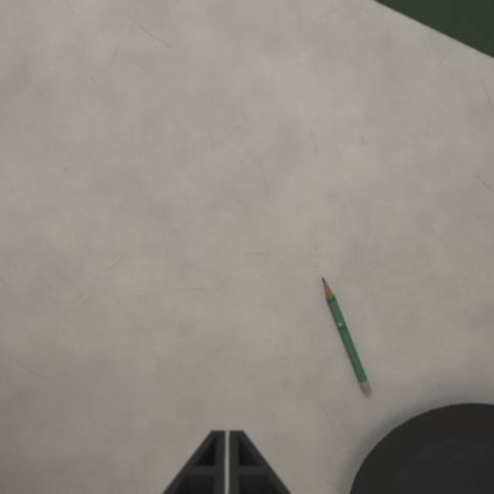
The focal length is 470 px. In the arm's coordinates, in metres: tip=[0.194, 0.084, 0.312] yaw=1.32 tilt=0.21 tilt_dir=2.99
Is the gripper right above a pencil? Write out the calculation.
Pencil: at (346, 339)
Where the gripper would land: (236, 257)
Gap right in the picture ≈ 0.082 m
Gap up in the picture ≈ -0.059 m
Picture right, in the arm's axes = (cos(yaw), sin(yaw)) = (cos(1.32), sin(1.32)) = (0.248, 0.969)
Picture up, in the arm's axes = (-sin(yaw), cos(yaw)) = (-0.969, 0.248)
Move = gap right · picture right + gap up · picture up = 0.082 · (0.248, 0.969) + (-0.059) · (-0.969, 0.248) = (0.078, 0.065) m
Target = tip + move = (0.194, 0.084) + (0.078, 0.065) = (0.272, 0.149) m
Distance to move = √(0.078² + 0.065²) = 0.102 m
Lined up (within 0.02 m)? 0.102 ≥ 0.02, so no
